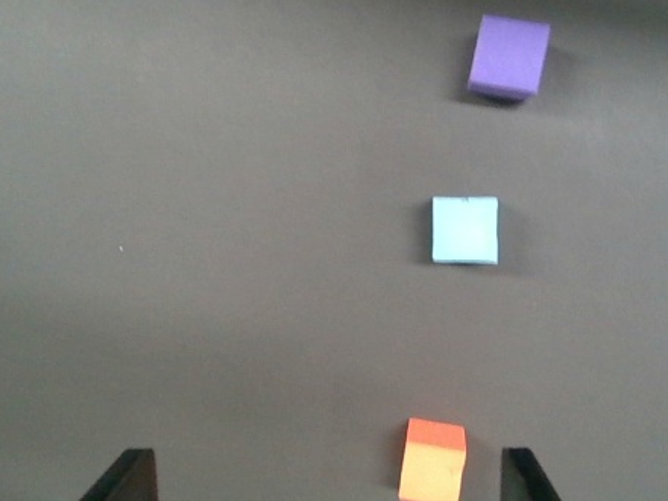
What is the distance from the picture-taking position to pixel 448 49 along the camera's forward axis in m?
0.597

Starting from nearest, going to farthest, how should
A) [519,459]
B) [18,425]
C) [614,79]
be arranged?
[519,459] < [614,79] < [18,425]

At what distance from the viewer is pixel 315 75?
622 millimetres

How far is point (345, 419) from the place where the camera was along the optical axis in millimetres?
653

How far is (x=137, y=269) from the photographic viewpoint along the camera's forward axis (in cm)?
67.6

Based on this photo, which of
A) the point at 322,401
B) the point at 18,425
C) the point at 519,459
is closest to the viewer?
the point at 519,459

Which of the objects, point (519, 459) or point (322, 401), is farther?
point (322, 401)

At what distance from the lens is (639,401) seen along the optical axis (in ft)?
1.962

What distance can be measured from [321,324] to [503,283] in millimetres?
201

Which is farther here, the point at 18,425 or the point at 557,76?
the point at 18,425

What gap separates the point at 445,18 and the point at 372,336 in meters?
0.339

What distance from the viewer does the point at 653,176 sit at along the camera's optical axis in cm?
57.6

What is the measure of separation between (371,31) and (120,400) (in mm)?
504

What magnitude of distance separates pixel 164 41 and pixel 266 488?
51.3cm

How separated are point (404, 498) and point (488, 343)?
7.14 inches

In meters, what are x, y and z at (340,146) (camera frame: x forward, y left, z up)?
(0.625, -0.008, 0.110)

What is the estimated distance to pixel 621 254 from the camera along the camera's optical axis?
0.588m

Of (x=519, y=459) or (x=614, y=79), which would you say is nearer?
(x=519, y=459)

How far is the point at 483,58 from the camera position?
1.763ft

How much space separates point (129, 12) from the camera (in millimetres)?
648

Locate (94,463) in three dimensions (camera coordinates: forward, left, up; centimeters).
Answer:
(71.1, 28.8, -25.8)

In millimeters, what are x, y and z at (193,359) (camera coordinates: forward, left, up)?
(676, 160, -124)

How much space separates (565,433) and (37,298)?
2.032 feet
